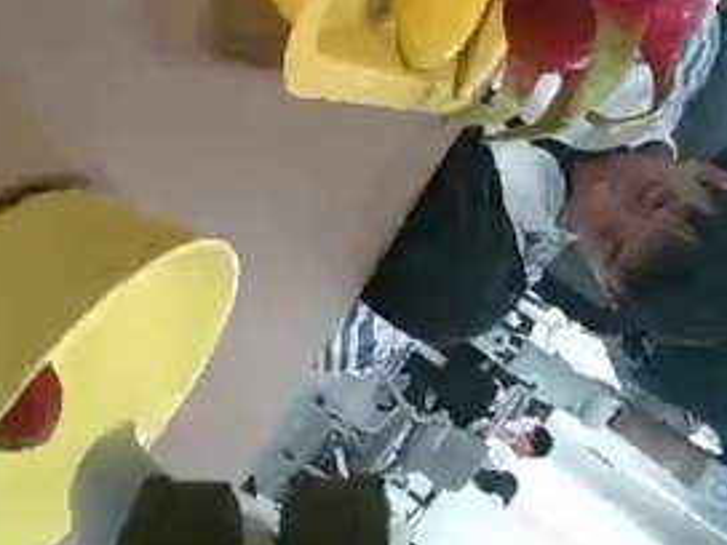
The estimated depth of the spot at (682, 407) from the camera is 7.1 ft.
The real-world distance between the spot at (565, 394) and the spot at (522, 223) is approximately 3.7 ft.
As the crow flies, the spot at (682, 407) to the spot at (714, 439) is 0.3 ft.
Relative to the camera, the spot at (412, 410) sits at a depth of 18.2 ft.
Between the spot at (231, 126) and the spot at (714, 439), the one closer to the camera is the spot at (231, 126).
The camera sees the spot at (565, 394) at a depth of 7.4 ft.
